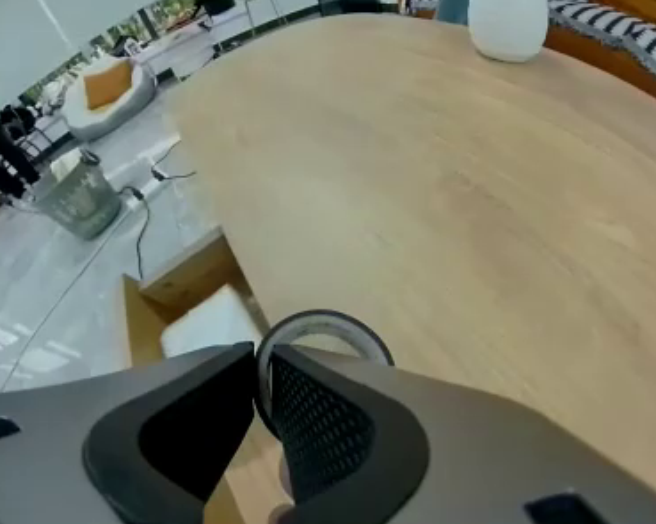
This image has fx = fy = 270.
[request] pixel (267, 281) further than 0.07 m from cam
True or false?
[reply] True.
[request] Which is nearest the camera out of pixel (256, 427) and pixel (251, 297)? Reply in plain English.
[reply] It's pixel (256, 427).
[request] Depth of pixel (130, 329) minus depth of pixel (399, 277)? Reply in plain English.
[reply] Pixel (130, 329) is 0.044 m farther back.
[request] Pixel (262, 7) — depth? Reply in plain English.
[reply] Looks like 1.870 m.
